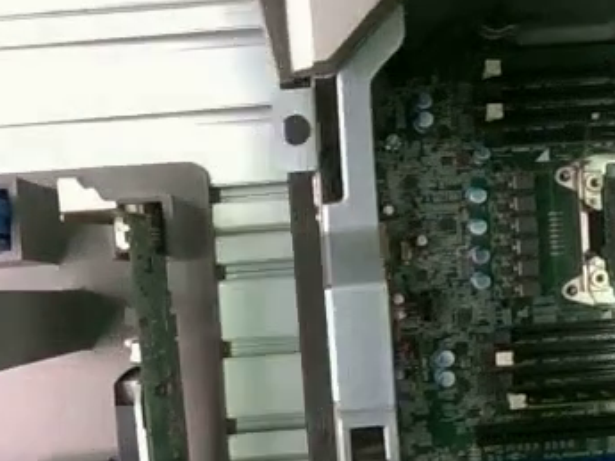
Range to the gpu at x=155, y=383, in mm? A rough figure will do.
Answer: Roughly 293 millimetres from the viewpoint.
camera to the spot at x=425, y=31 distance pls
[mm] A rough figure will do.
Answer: 317 millimetres from the camera.
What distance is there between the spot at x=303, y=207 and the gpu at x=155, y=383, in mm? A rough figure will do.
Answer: That's roughly 111 millimetres.
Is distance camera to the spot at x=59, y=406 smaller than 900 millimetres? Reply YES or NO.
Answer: YES
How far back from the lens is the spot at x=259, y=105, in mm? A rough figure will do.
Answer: Estimated at 369 millimetres.
